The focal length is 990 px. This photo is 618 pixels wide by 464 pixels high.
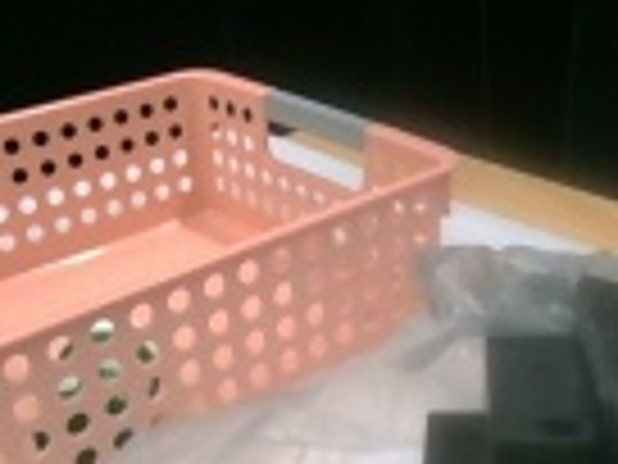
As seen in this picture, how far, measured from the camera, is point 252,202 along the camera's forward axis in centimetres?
56.1

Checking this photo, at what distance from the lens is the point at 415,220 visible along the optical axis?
1.387 ft

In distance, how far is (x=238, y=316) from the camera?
0.382 m

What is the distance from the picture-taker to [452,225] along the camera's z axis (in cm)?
57.0

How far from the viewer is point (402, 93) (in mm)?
1620

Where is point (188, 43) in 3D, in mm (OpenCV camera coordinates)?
(-149, -244, 1378)

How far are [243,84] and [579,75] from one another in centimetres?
140.4

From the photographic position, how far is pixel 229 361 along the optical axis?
15.30 inches

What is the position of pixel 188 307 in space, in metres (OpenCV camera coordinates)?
(-0.041, 0.028, 0.366)

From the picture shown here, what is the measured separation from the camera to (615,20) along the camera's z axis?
175.0 centimetres

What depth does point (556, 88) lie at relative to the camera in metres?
1.805

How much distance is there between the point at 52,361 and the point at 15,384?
0.043ft

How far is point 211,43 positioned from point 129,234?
2.831 feet

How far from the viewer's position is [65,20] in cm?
126.2

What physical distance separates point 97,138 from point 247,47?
0.913 m

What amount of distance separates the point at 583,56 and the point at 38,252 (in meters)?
1.463

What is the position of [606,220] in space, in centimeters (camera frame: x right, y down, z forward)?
(18.2, -0.8, 58.6)
